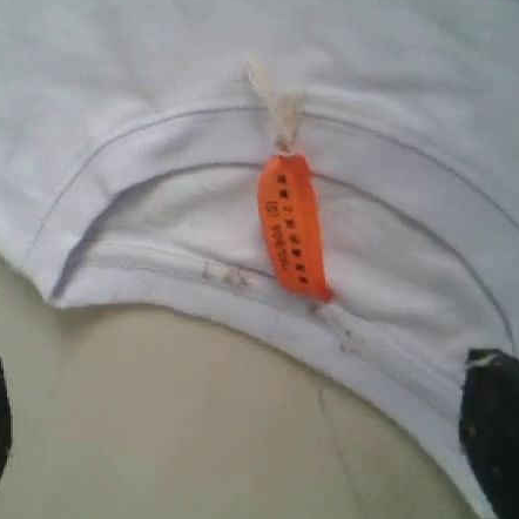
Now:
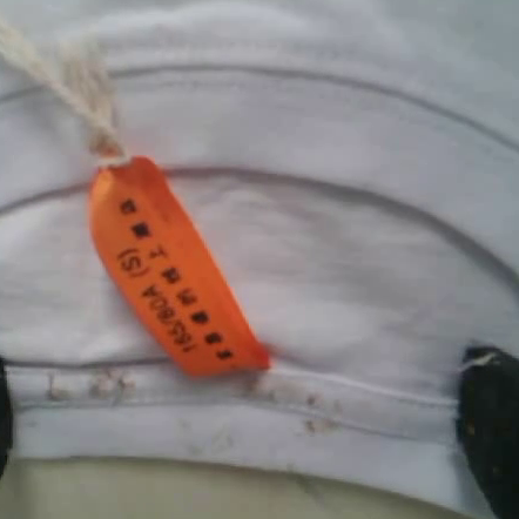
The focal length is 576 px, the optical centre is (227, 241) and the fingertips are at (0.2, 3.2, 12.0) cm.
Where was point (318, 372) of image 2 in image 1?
[357, 320]
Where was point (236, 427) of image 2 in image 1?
[299, 332]
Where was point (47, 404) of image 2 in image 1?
[200, 280]
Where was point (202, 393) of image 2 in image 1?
[286, 304]
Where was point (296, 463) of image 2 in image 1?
[327, 368]
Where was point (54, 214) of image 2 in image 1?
[248, 175]
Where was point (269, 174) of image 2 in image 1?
[371, 195]
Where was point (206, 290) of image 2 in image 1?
[306, 240]
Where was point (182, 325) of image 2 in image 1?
[286, 253]
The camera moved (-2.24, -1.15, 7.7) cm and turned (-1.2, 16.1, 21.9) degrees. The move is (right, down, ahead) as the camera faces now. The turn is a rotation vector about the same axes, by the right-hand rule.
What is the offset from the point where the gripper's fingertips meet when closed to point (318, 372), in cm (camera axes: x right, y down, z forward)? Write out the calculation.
In image 1: (357, 320)
Lens distortion: small
Without the rotation = (357, 320) rotated by (1.2, -16.1, -21.9) degrees = (214, 284)
Disparity in x = 214 - 318 = -104 px
Pixels from centre = 214 - 227 = -13 px
Depth = (focal length × move right - pixels from centre × move ahead) / disparity = (576 × (-2.24) - (-13) × 7.7) / (-104) = (-1290.24 - (-100.1)) / (-104) = -1190.14 / (-104) = 11.4 cm
Right of the camera = (x - centre x) × depth / focal length = (318 - 227) × 11.4 / 576 = 1.8 cm
Down from the camera = (y - centre y) × depth / focal length = (372 - 241) × 11.4 / 576 = 2.6 cm
Offset = (right, down, depth) - fingertips = (1.8, 2.6, 11.4) - (0.2, 3.2, 12.0) = (1.6, -0.6, -0.6) cm
If I closed now, would that point be between the fingertips? yes
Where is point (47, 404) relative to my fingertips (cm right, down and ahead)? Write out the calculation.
In image 1: (200, 280)
Lens distortion: small
Without the rotation = (200, 280) rotated by (1.2, -16.1, -21.9) degrees = (51, 309)
Disparity in y = 309 - 404 = -95 px
Pixels from centre = 309 - 241 = 68 px
Depth = (focal length × move down - pixels from centre × move ahead) / disparity = (576 × (-1.15) - 68 × 7.7) / (-95) = (-662.4 - 523.6) / (-95) = -1186 / (-95) = 12.5 cm
Right of the camera = (x - centre x) × depth / focal length = (47 - 227) × 12.5 / 576 = -3.9 cm
Down from the camera = (y - centre y) × depth / focal length = (404 - 241) × 12.5 / 576 = 3.5 cm
Offset = (right, down, depth) - fingertips = (-3.9, 3.5, 12.5) - (0.2, 3.2, 12.0) = (-4.1, 0.3, 0.5) cm
If I closed now, would that point be between the fingertips? maybe
